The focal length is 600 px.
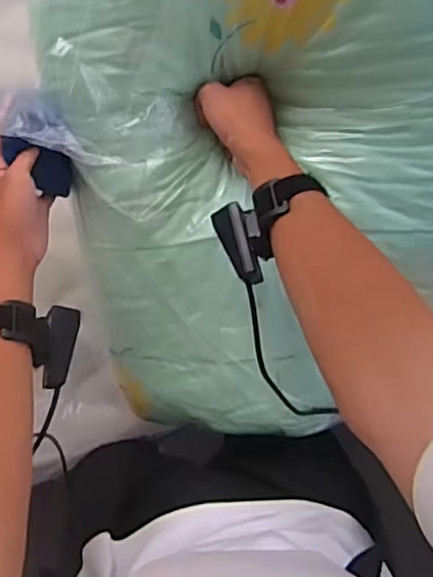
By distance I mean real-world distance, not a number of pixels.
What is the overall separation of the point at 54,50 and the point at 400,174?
0.365 meters

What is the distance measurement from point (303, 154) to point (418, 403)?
0.338 metres

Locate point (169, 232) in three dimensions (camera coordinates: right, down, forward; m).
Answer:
(-0.050, -0.062, 0.609)

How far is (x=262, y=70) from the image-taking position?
0.586m

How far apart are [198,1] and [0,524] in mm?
451

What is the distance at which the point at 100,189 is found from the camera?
607mm

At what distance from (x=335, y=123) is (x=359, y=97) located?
1.40 inches

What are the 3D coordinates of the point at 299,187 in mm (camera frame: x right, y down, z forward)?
(68, -87, 493)

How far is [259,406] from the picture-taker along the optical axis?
672 millimetres

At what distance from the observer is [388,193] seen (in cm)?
60.5

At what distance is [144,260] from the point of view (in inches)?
24.85

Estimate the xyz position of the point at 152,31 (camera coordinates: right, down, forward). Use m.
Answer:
(-0.060, -0.243, 0.527)

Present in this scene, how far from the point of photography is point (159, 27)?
524mm

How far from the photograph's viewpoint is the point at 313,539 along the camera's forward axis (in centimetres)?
57.0

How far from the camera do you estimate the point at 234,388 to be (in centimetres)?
67.1

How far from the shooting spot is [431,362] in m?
0.369

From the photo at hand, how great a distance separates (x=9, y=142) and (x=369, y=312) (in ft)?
1.267
